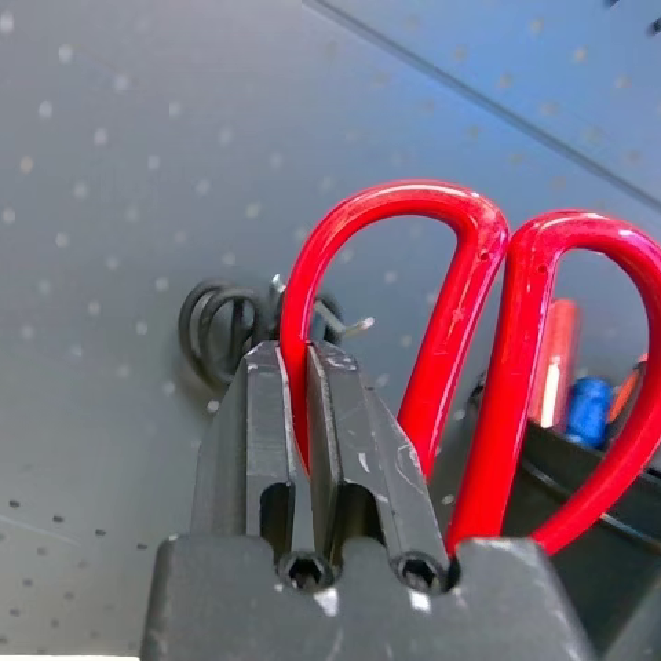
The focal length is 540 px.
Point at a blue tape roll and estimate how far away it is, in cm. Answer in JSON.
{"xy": [592, 393], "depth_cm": 25.3}
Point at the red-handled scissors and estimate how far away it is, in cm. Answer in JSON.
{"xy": [537, 247], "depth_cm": 10.5}
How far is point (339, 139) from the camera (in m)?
0.239
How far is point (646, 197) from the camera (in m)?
0.259
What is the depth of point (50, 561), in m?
0.302
